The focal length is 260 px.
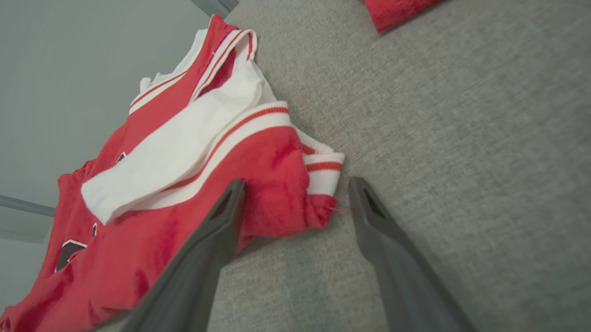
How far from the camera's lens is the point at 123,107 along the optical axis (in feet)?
2.156

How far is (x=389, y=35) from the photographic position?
0.110 m

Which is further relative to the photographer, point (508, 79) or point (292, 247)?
point (292, 247)

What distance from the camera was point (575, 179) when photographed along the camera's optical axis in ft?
0.203

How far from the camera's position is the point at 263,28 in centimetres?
18.4

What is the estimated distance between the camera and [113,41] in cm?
53.7

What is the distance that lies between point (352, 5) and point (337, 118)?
0.068 meters

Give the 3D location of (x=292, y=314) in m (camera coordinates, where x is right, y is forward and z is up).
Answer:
(-0.001, 0.093, -0.054)

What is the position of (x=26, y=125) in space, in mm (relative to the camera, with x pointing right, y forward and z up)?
(-711, 624, 108)

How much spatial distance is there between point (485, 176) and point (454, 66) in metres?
0.041

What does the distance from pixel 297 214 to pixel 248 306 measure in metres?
0.048

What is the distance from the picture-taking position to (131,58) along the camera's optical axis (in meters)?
0.572

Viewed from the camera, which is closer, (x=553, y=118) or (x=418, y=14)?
(x=553, y=118)

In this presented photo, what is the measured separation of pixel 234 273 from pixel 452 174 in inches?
3.77

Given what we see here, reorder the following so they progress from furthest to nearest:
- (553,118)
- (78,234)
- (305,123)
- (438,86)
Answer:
1. (78,234)
2. (305,123)
3. (438,86)
4. (553,118)

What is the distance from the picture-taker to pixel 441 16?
0.098 metres

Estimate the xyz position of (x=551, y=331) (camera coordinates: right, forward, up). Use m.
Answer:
(0.059, 0.056, -0.038)

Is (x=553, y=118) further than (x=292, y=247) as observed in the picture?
No

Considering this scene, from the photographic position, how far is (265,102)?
4.85 inches

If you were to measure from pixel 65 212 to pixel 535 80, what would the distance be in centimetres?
37.3

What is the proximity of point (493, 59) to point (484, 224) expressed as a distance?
5.3 cm

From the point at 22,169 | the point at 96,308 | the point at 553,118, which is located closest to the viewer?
the point at 553,118

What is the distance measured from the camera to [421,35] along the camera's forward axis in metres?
0.101
